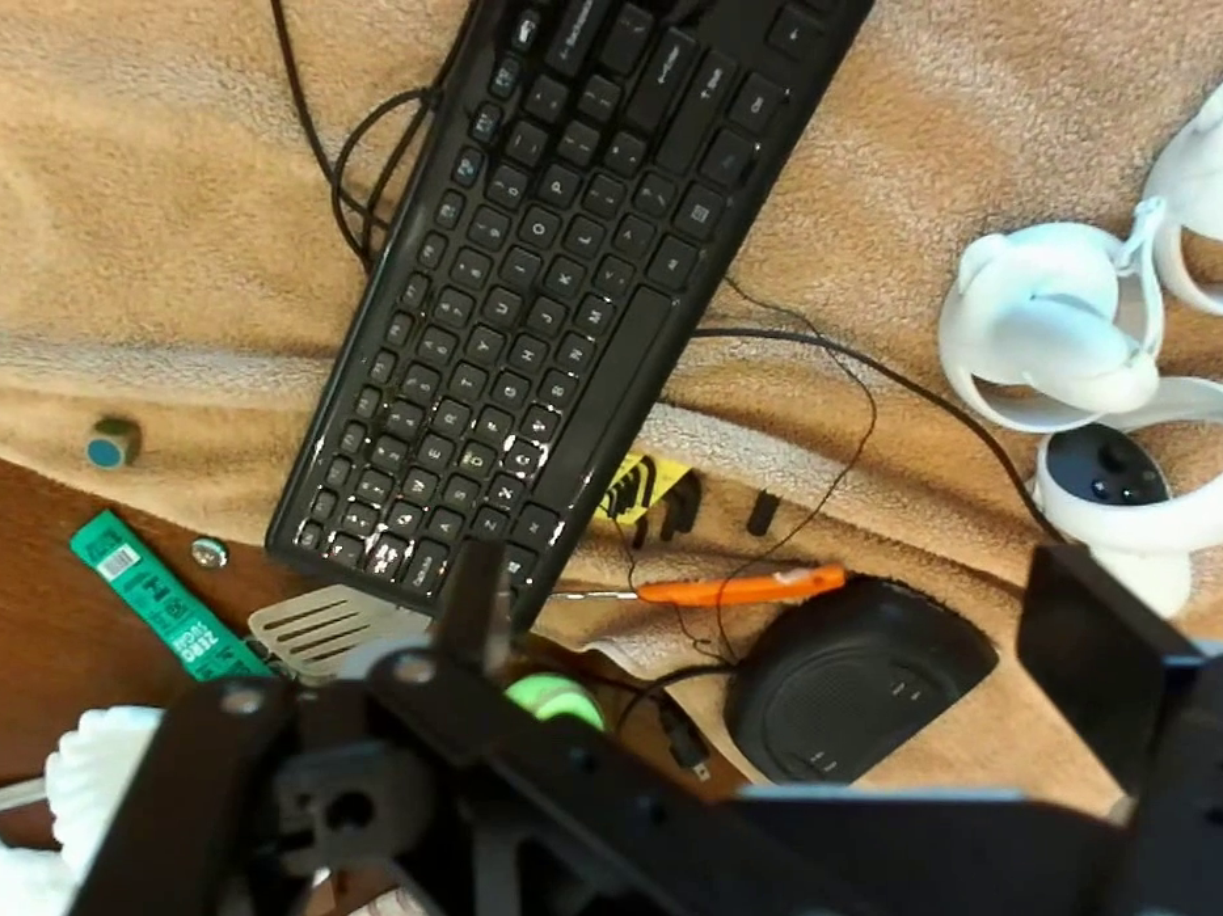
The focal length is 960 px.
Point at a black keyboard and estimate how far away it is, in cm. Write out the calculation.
Location: (621, 106)
Edges: (409, 188), (686, 340)
Apparent span = sqrt((686 - 409)^2 + (340 - 188)^2) = 316 px
True span: about 13.6 cm
Depth = focal length * true span / apparent span = 960 * 13.6 / 316 = 41.3 cm
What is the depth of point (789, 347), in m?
0.46
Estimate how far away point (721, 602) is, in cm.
49.8
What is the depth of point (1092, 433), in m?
0.47
